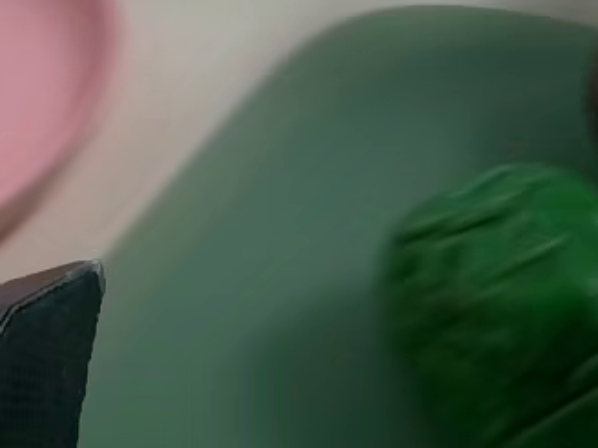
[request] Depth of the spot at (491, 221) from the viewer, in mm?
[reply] 128 millimeters.
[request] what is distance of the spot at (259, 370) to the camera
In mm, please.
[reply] 158 millimeters.
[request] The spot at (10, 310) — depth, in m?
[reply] 0.074 meters.
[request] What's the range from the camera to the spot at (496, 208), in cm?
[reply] 12.9 centimeters.
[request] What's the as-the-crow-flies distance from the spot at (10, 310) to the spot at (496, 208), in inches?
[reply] 3.4 inches.
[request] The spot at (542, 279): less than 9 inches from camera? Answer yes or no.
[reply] Yes.
